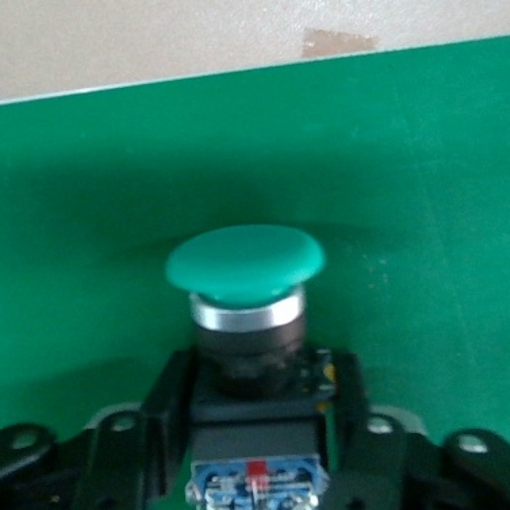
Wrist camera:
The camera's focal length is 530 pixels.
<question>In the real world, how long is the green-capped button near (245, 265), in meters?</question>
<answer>0.04 meters</answer>
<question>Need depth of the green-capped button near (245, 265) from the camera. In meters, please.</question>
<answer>0.13 meters</answer>
